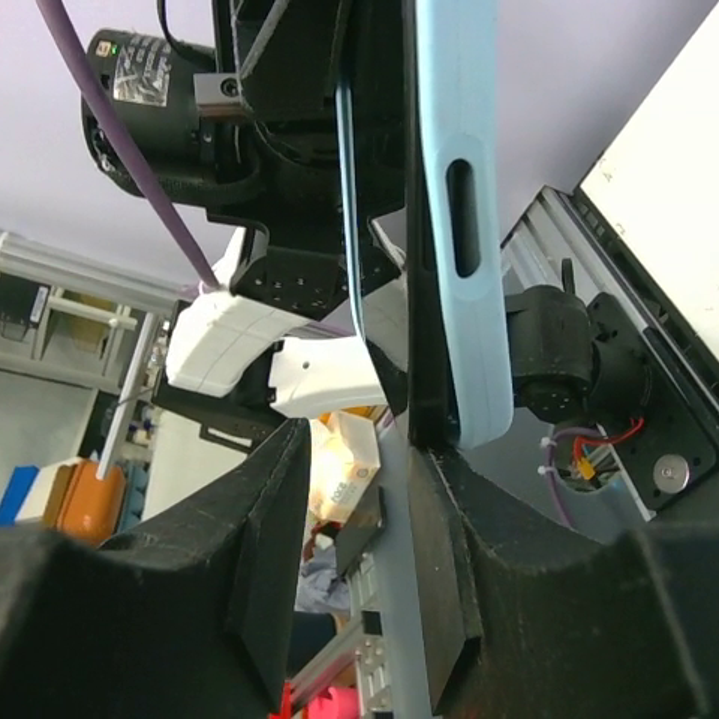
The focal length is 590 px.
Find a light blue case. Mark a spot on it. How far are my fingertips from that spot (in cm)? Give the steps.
Where the fingertips would meet: pixel (359, 432), depth ≈ 14.9 cm
Light blue case: pixel (456, 29), depth ≈ 8.3 cm
Ahead = object depth - fingertip depth = 8.3 - 14.9 = -6.6 cm
Right of the fingertips ≈ 1.5 cm
Down from the fingertips ≈ -6.5 cm
Distance = √(ahead² + right² + down²) = √((-6.6)² + 1.5² + (-6.5)²) = 9.4 cm
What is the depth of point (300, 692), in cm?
87.5
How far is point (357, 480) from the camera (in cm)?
85.5
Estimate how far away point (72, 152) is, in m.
0.572
